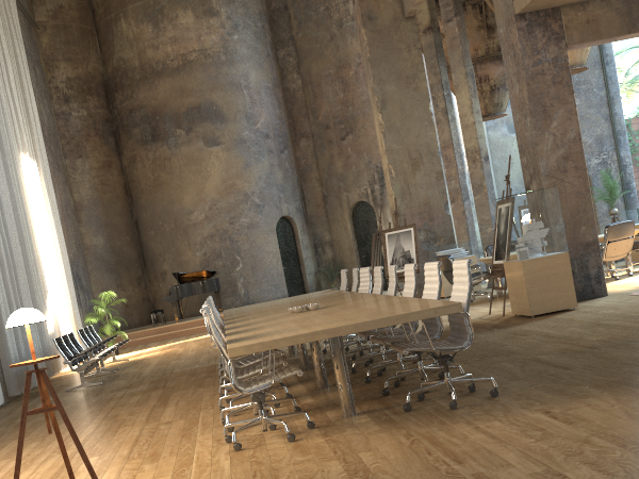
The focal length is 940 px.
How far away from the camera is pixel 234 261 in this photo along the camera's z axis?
25732 mm

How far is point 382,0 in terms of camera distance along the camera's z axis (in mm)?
19844

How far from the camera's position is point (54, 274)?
753 inches

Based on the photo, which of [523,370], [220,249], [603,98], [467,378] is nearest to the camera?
[467,378]

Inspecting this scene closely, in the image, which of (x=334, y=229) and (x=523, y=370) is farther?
(x=334, y=229)

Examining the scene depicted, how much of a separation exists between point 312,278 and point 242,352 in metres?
21.0

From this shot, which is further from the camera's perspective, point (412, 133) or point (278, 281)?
point (278, 281)

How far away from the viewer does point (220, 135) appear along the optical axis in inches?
1019

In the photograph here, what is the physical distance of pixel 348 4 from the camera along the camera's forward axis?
26604 millimetres

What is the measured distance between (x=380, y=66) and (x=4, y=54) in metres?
7.57

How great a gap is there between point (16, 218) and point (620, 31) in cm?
1022

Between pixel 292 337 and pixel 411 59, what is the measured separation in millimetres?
14419

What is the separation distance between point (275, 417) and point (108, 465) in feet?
4.38

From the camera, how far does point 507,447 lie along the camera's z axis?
5210 millimetres

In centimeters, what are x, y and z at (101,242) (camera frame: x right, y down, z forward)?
(-608, 6, 2590)

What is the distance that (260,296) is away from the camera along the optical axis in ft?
84.8

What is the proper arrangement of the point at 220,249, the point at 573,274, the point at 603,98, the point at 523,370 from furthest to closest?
the point at 220,249 → the point at 603,98 → the point at 573,274 → the point at 523,370

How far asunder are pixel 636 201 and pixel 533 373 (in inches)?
975

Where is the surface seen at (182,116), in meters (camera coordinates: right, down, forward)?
(-3.74, -3.33, 25.80)

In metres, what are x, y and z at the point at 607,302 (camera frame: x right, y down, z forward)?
(3.57, 0.81, 12.01)

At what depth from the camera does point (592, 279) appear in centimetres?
1287

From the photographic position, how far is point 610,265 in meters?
16.5

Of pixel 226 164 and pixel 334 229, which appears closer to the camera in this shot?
pixel 226 164
